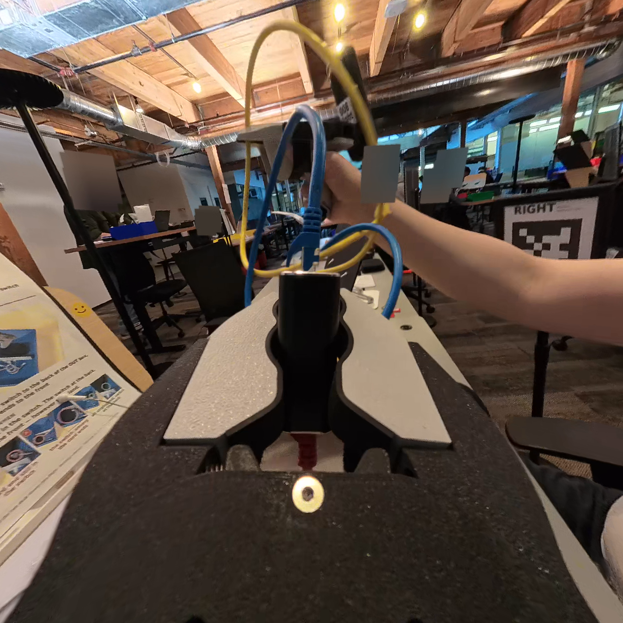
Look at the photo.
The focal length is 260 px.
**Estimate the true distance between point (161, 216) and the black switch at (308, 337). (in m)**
Around 3.15 m.

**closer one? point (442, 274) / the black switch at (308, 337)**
The black switch at (308, 337).

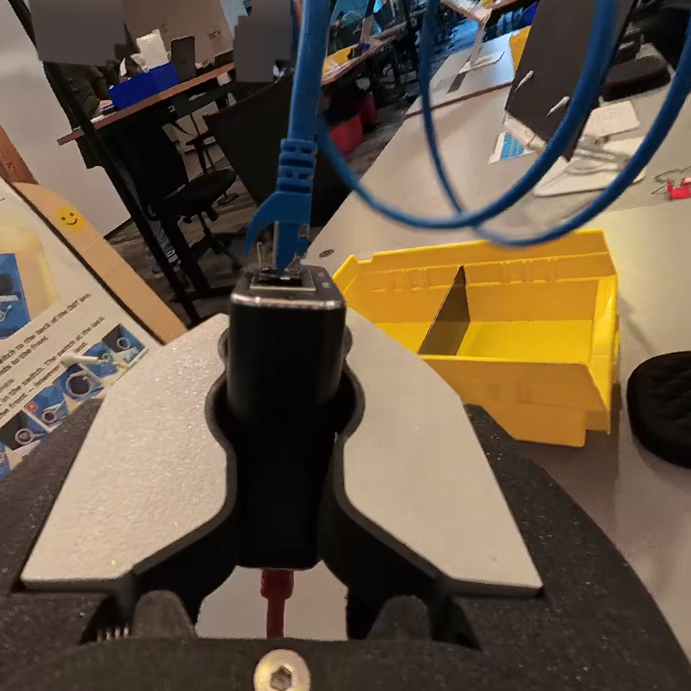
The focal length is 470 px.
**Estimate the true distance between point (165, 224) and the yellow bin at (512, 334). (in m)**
Around 2.47 m.

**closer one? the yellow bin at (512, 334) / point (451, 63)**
The yellow bin at (512, 334).

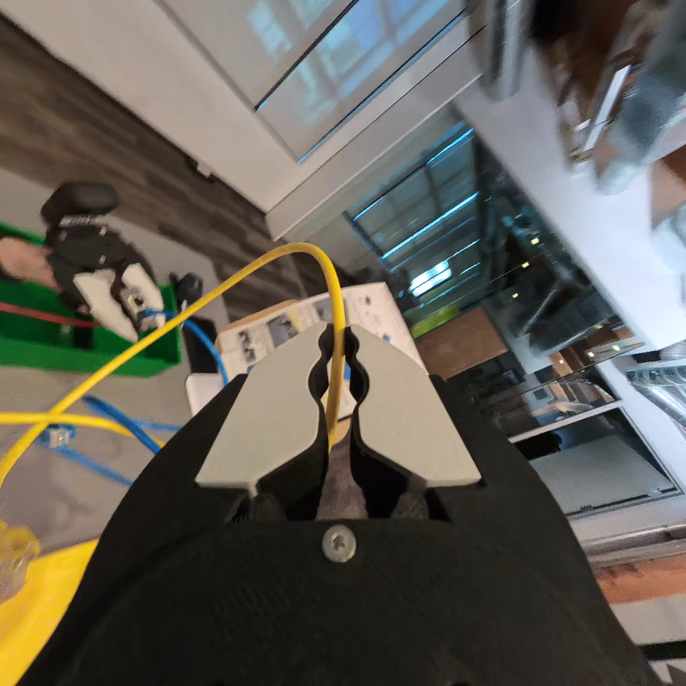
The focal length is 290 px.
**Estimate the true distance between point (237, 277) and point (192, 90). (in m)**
Around 3.12 m.

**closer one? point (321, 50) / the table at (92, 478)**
The table at (92, 478).

